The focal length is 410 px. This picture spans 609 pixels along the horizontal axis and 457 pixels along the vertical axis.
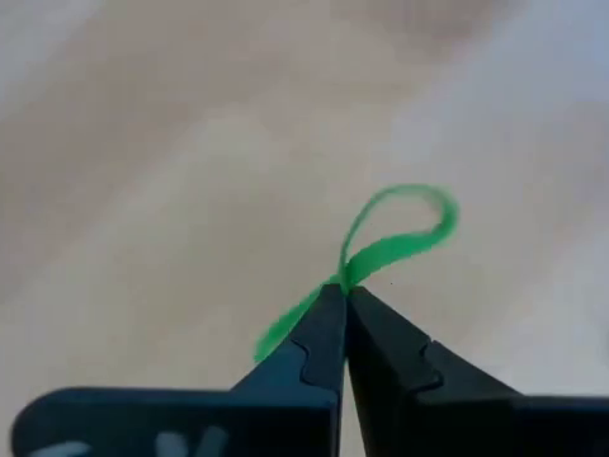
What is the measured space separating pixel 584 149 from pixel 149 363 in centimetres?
19.3

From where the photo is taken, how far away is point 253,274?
0.495 feet

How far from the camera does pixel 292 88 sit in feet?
0.49

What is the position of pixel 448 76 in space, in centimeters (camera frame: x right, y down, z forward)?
(5.5, -5.8, 15.9)

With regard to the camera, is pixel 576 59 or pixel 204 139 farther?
pixel 576 59

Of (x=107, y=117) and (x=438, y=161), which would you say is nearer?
(x=107, y=117)

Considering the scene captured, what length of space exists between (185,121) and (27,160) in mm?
54

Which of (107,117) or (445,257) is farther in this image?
(445,257)

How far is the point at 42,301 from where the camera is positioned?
0.452 feet

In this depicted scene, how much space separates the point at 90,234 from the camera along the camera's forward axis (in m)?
0.14

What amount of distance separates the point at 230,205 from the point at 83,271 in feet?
0.18

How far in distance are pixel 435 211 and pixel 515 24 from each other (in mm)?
80

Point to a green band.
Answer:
[392,248]

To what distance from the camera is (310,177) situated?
0.15 metres

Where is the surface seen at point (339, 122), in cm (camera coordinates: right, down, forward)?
(1.3, -3.9, 15.3)

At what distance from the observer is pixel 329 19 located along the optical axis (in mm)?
149

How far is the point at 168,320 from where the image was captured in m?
0.15

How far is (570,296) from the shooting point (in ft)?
0.58
